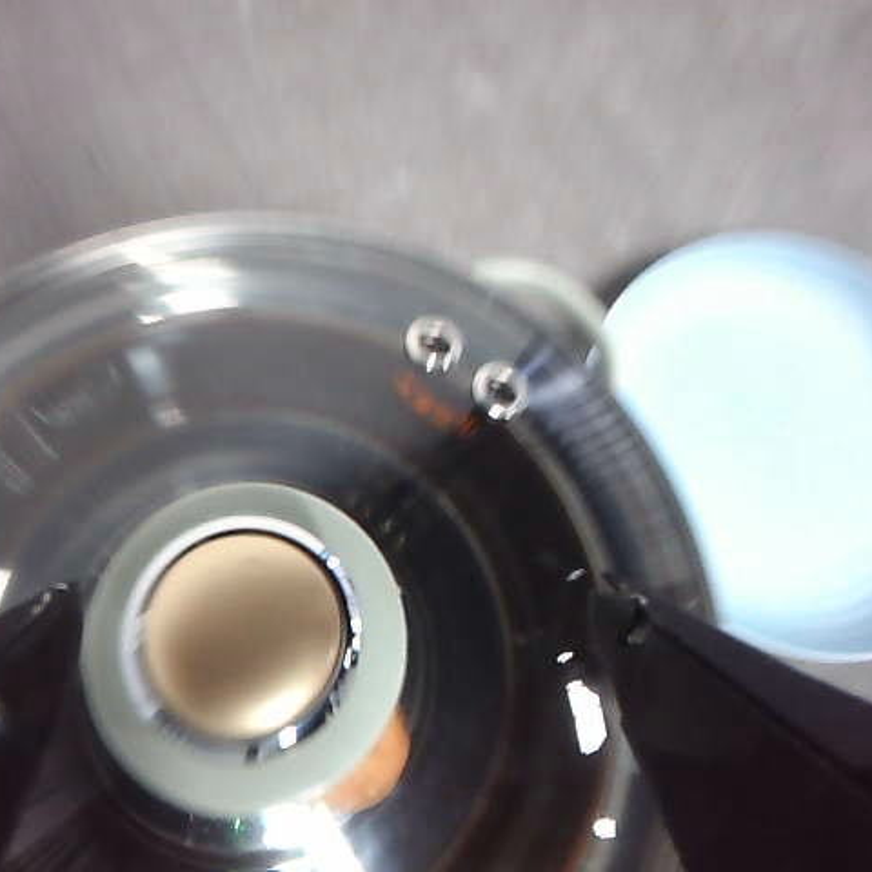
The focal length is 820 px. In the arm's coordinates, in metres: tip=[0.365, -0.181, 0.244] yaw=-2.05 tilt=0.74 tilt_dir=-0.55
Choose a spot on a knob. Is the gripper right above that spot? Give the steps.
Knob: at (244, 636)
Where the gripper would land: (328, 633)
Offset right in the image: about -0.017 m
Offset up in the image: about 0.000 m
Image right, in the arm's axes = (cos(yaw), sin(yaw)) = (cos(-2.05), sin(-2.05)) = (-0.461, -0.887)
Image up, in the arm's axes = (-sin(yaw), cos(yaw)) = (0.887, -0.461)
Move = offset right * image right + offset up * image up = -0.017 * (-0.461, -0.887) + 0.000 * (0.887, -0.461) = (0.008, 0.015) m
Target = tip + move = (0.365, -0.181) + (0.008, 0.015) = (0.373, -0.166) m
Length of the move = sqrt(0.008^2 + 0.015^2) = 0.017 m
Lined up (within 0.02 m)? 0.017 < 0.02, so yes
